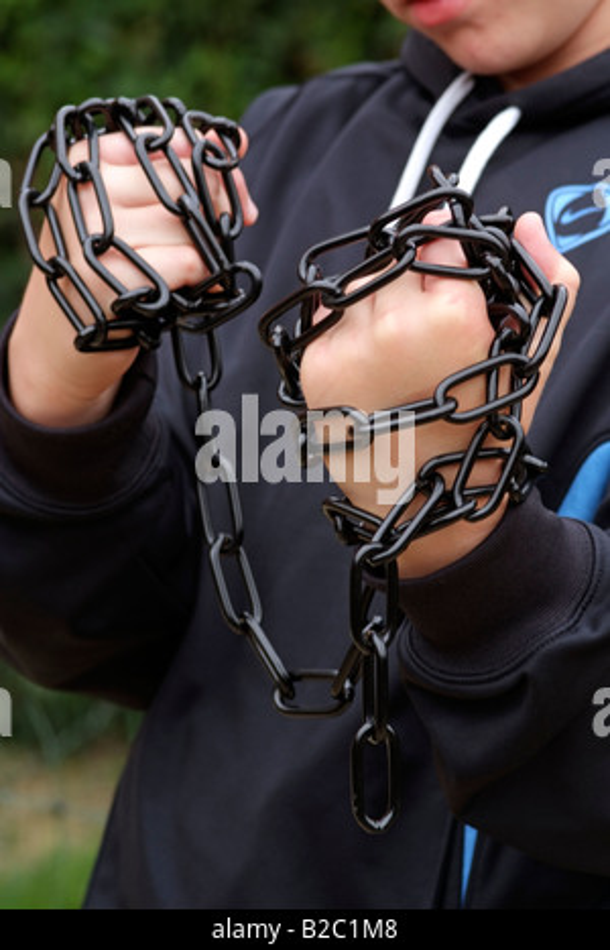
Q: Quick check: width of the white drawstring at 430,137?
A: 9 millimeters.
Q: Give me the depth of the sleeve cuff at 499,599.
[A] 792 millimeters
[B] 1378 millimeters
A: A
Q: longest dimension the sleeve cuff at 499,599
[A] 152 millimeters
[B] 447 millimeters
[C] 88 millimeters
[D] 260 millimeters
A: C
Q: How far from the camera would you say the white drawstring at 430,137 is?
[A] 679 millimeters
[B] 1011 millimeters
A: B
